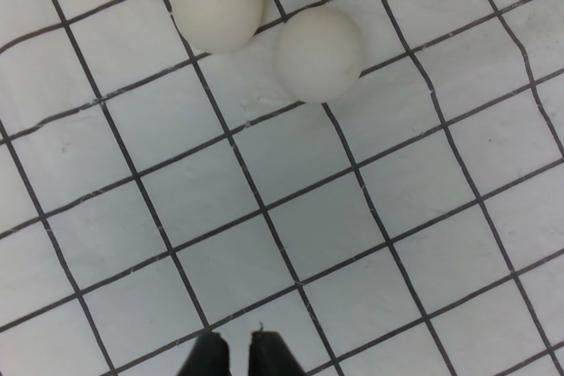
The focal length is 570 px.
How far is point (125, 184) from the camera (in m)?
0.262
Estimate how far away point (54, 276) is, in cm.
25.9
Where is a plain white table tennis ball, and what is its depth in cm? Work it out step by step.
Location: (318, 46)
Opposite edges: (274, 54), (362, 54)
Apparent size = 362 − 274 = 88 px
Physical size ≈ 3.7 cm
Depth = focal length × physical size / apparent size = 570 × 3.7 / 88 = 24.0 cm
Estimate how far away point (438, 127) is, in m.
0.269
